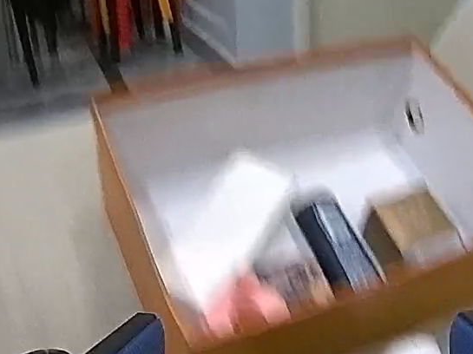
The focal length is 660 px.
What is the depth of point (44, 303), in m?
0.454
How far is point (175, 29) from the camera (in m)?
2.395
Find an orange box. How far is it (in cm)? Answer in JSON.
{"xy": [358, 121], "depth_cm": 59.4}
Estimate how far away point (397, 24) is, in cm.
229.7
